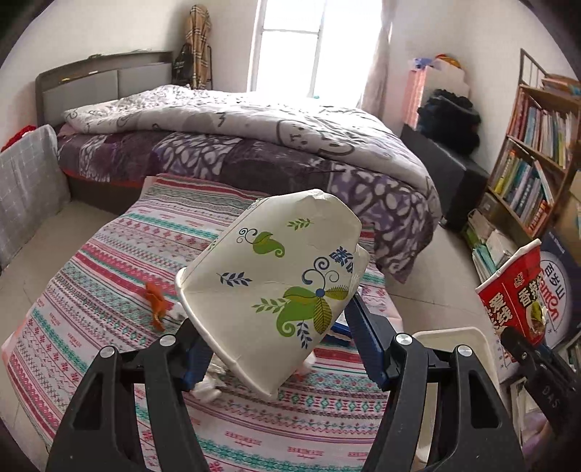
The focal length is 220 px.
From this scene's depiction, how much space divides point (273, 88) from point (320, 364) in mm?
2718

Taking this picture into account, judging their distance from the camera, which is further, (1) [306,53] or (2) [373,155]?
(1) [306,53]

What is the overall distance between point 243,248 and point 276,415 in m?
0.22

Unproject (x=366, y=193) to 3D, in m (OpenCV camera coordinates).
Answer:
(0.185, -0.108, 0.484)

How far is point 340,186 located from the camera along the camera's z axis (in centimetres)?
49.4

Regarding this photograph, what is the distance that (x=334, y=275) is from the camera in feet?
0.28

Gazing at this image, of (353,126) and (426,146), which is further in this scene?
(426,146)

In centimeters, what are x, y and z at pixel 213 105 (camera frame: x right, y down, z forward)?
(-25.3, -47.0, 64.5)

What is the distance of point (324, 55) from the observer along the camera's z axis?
69.64 inches

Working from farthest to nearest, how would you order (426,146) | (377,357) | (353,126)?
1. (426,146)
2. (353,126)
3. (377,357)

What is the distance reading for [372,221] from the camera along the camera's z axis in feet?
1.61

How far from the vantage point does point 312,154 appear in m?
0.54

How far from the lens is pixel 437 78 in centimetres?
116.0

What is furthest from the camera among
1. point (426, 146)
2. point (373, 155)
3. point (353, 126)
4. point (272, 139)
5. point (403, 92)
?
point (403, 92)

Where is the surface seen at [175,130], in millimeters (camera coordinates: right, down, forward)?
(-372, -372, 624)

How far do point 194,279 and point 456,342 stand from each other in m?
0.46

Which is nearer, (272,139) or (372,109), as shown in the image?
(272,139)

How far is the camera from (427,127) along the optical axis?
1258mm

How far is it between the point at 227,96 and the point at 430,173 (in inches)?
60.71

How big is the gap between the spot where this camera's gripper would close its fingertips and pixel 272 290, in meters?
0.05

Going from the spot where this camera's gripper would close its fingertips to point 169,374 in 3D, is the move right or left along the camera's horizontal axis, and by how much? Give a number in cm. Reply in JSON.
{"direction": "left", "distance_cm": 3.7}

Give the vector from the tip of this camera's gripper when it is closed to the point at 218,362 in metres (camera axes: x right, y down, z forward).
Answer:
(-0.074, 0.097, 0.079)

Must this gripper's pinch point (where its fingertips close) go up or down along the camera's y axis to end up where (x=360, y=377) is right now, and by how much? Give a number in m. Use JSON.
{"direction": "down", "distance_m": 0.143}

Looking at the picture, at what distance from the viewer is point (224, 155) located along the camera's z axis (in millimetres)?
527

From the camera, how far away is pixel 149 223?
1.295 ft

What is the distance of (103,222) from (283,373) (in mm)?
1092

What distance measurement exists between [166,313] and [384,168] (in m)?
0.56
